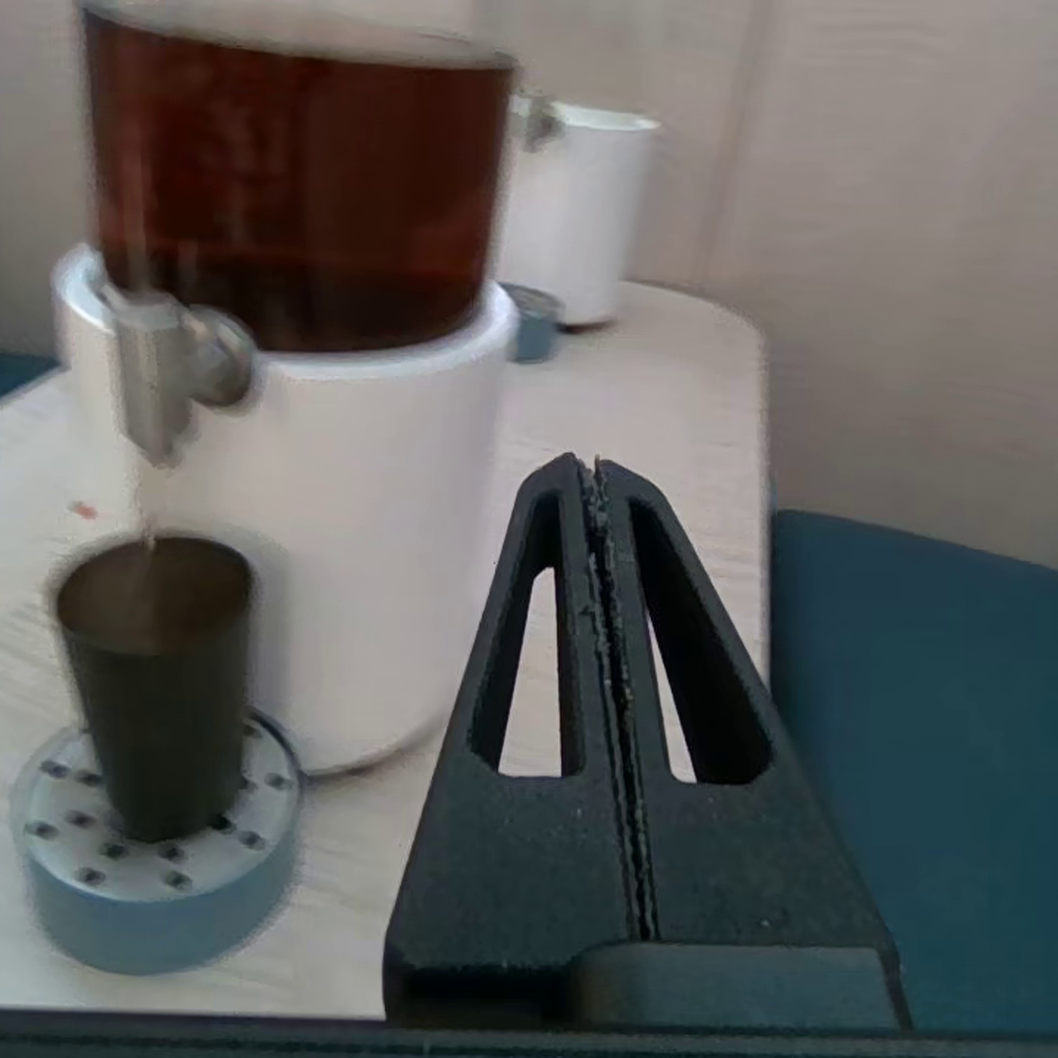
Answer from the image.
Set the gripper width for the matte black cup: how wide is it, in centimeters? Roughly is fine.
About 6cm.
I'm trying to tell which is farther from the camera, the brushed-steel dispenser tap or the perforated round drip tray.
The perforated round drip tray.
Q: distance between the brushed-steel dispenser tap and the perforated round drip tray, in centimeters? Roughly is fine.
About 21cm.
Guess the length of the matte black cup. Use centimeters. Roughly is fine.
About 12cm.
Depth of the matte black cup from the viewer, in centimeters? Roughly is fine.
About 34cm.
